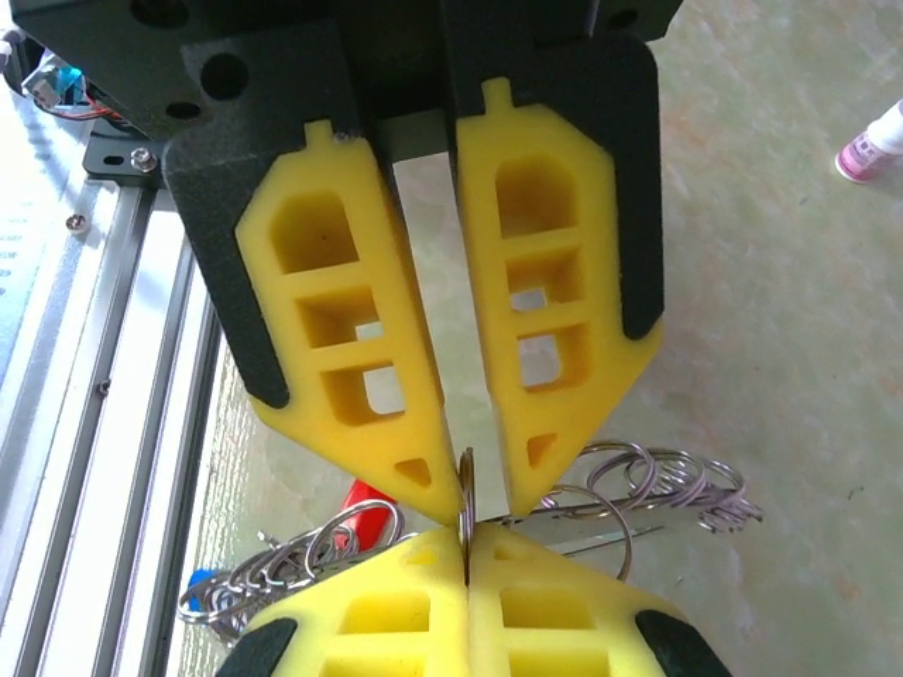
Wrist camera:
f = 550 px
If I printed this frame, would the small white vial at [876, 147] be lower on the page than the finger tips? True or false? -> False.
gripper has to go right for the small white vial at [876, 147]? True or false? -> True.
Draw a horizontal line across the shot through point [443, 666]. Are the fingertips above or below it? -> Above.
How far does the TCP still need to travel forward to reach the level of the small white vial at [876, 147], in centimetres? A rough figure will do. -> 30 centimetres.
